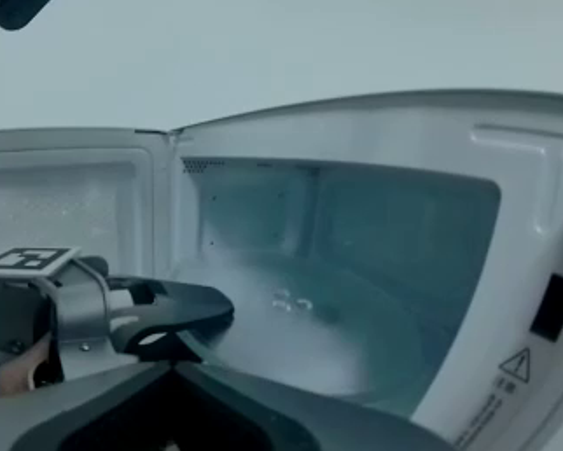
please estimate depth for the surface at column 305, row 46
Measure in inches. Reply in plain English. Looks like 23 inches.
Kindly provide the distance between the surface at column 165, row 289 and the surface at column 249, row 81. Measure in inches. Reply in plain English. About 23 inches apart.
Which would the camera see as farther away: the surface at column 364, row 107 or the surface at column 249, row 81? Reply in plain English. Looks like the surface at column 249, row 81.
